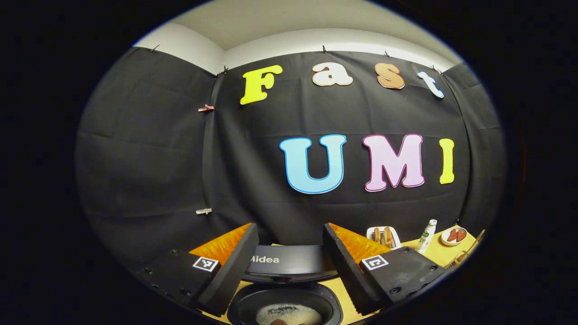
(1) Is pixel (340, 120) more than 10 in from where the picture was taken? Return a boolean.
Solution: true
(2) From pixel (274, 71), how far is pixel (349, 171) in inches?
Solution: about 32 in
(3) Tell me the distance from the viewpoint to pixel (274, 71). [inches]
Solution: about 29 in
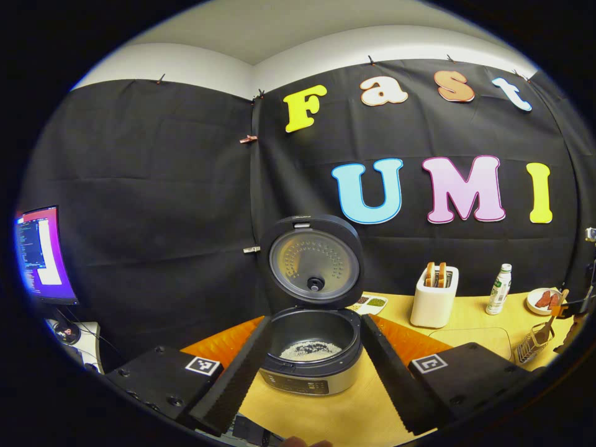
(4) Is the rice cooker near (311, 356) more than 8 in from where the picture was taken? Return a boolean.
Solution: true
(5) From the rice cooker near (311, 356), how far is pixel (174, 155) in inches?
Solution: about 41 in
(6) Tell me the distance from the viewpoint to pixel (247, 136). [inches]
Solution: about 44 in
